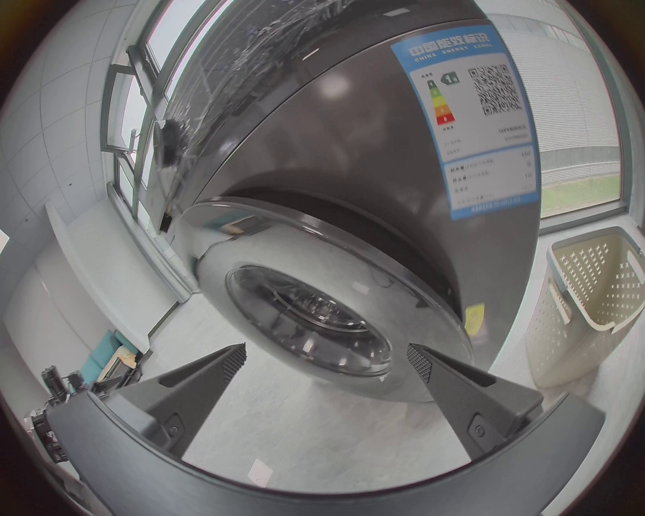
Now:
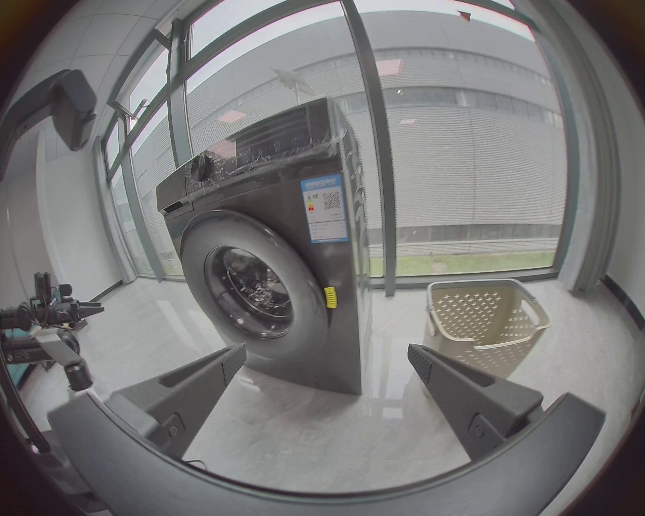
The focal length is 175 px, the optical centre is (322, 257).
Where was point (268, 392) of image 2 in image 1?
[351, 410]
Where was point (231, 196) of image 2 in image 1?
[221, 163]
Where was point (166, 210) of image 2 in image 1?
[163, 230]
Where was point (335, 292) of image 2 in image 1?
[483, 311]
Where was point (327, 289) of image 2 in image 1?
[469, 310]
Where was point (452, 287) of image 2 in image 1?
[568, 245]
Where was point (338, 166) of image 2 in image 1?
moved
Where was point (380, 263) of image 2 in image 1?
hidden
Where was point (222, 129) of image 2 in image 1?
hidden
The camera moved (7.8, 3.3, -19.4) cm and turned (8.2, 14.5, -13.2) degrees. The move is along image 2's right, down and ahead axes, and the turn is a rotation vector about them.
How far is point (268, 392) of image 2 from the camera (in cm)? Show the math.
Match in image 1: (351, 410)
Lens distortion: too large to triangulate
Depth by eye: about 58.2 cm
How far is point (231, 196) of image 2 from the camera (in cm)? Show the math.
Match in image 1: (221, 163)
Lens distortion: too large to triangulate
Depth by eye: about 31.7 cm
